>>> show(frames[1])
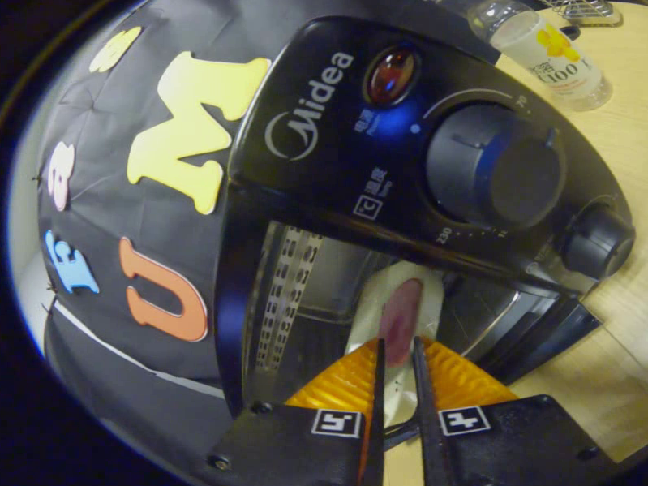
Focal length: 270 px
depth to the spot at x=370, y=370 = 3.9 inches.
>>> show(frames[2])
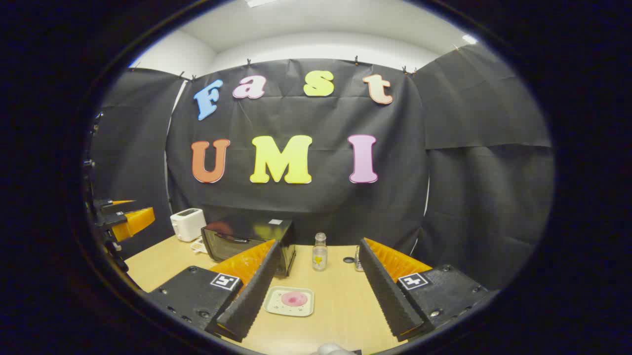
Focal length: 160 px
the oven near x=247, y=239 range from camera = 18.5 inches.
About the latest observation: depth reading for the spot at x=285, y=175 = 35.3 inches.
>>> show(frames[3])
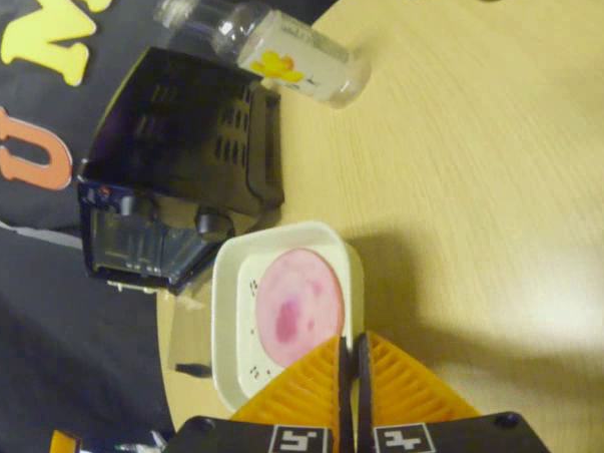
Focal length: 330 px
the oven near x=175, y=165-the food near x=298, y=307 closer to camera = The food.
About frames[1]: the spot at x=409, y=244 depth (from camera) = 2.7 inches.
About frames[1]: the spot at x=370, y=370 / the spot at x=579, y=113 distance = 11.1 inches.
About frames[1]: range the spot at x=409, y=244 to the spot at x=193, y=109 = 22.5 inches.
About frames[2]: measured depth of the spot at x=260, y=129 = 34.3 inches.
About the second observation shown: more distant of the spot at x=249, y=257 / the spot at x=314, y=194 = The spot at x=314, y=194.
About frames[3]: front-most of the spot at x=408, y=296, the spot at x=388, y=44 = The spot at x=408, y=296.
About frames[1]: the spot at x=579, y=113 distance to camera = 4.5 inches.
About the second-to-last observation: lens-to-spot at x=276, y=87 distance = 33.8 inches.
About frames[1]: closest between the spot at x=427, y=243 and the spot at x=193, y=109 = The spot at x=427, y=243.
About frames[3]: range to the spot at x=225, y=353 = 8.5 inches.
